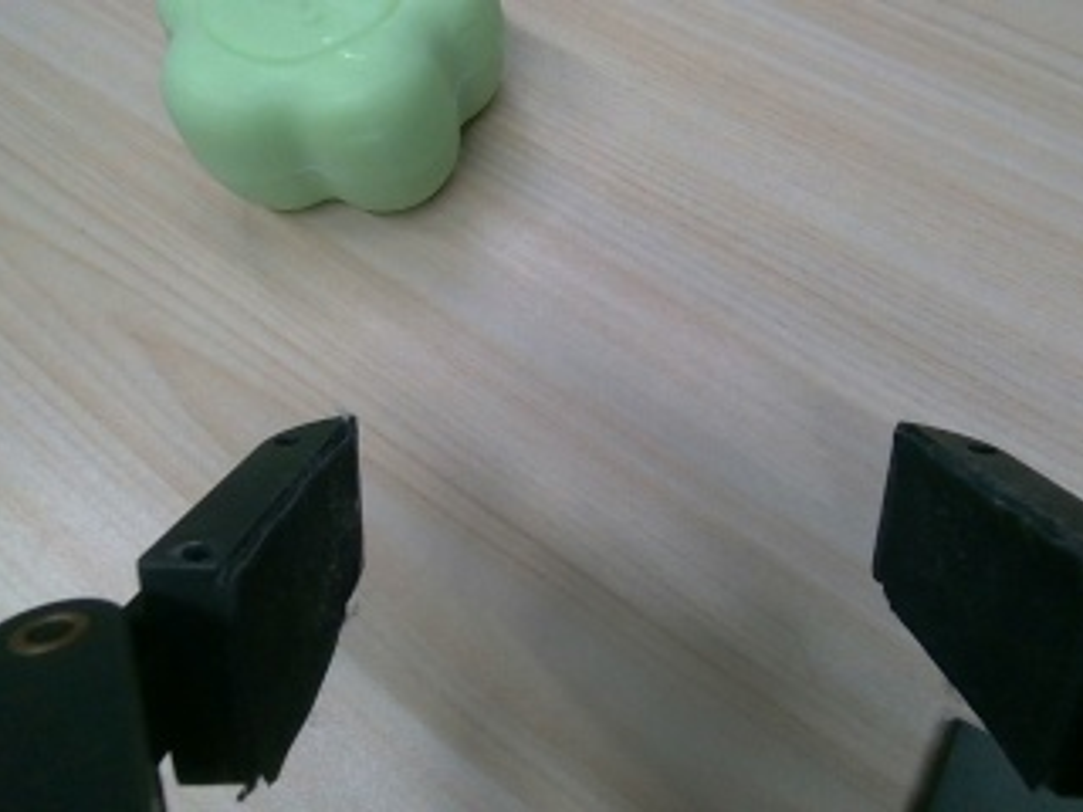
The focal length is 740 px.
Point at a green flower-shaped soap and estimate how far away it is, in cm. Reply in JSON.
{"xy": [326, 93], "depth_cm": 12.4}
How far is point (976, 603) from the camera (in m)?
0.077
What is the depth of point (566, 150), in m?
0.159
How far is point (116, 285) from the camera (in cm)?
15.5
